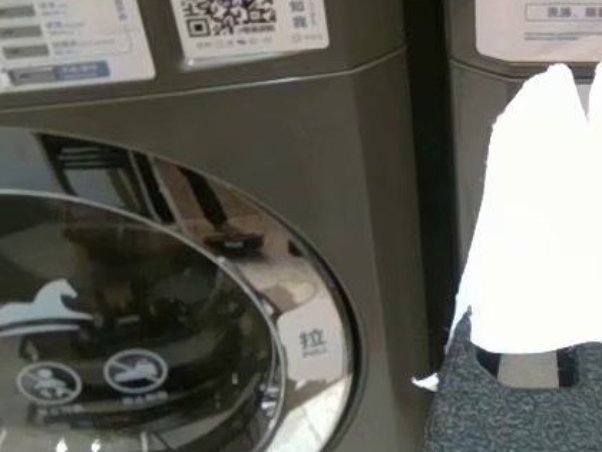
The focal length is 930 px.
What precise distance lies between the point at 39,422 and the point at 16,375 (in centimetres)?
6.6

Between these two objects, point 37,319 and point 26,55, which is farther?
point 37,319

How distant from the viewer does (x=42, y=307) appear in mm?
853

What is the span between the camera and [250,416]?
37.38 inches

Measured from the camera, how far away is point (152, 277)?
0.83m

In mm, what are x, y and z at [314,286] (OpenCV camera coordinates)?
(13, 49, 825)

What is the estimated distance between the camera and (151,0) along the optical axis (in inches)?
24.97

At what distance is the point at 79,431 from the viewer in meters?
0.96

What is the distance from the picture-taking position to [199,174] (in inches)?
29.10

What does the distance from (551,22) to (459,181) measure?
6.87 inches

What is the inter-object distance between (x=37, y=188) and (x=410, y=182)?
0.28 m

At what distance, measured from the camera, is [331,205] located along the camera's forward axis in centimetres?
76.5

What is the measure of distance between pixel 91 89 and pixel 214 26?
0.10 metres

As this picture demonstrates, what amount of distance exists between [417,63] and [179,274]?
0.27m

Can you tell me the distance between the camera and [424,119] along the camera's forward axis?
0.74 meters

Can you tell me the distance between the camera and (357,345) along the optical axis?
879mm

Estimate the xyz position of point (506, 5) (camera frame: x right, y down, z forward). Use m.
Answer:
(0.134, -0.148, 0.605)

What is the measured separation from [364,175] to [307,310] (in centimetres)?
15.3

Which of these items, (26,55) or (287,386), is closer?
(26,55)

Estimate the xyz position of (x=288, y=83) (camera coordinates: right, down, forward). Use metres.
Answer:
(-0.008, -0.103, 0.682)
